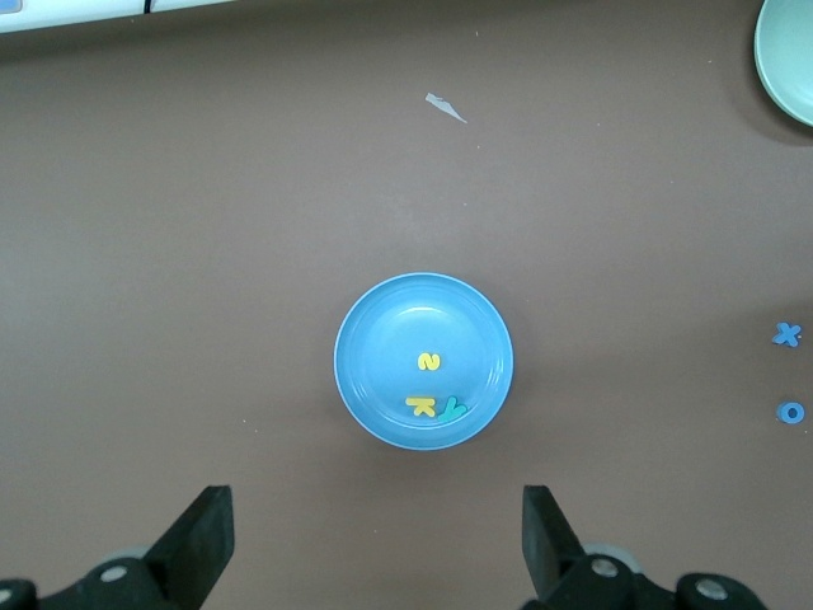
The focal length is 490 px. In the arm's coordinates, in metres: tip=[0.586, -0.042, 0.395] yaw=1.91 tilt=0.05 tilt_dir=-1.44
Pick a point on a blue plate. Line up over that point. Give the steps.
Blue plate: at (381, 331)
Going straight down, the gripper lands at: (420, 338)
Offset right in the image ≈ -0.044 m
Offset up in the image ≈ 0.009 m
Image right, in the arm's axes = (cos(yaw), sin(yaw)) = (cos(1.91), sin(1.91)) = (-0.333, 0.943)
Image up, in the arm's axes = (-sin(yaw), cos(yaw)) = (-0.943, -0.333)
Move = offset right × image right + offset up × image up = -0.044 × (-0.333, 0.943) + 0.009 × (-0.943, -0.333) = (0.006, -0.044) m
Goal = tip + move = (0.586, -0.042) + (0.006, -0.044) = (0.592, -0.086) m
Length of the move = √(0.006² + (-0.044)²) = 0.044 m
Already lined up (within 0.02 m)? 0.044 ≥ 0.02, so no
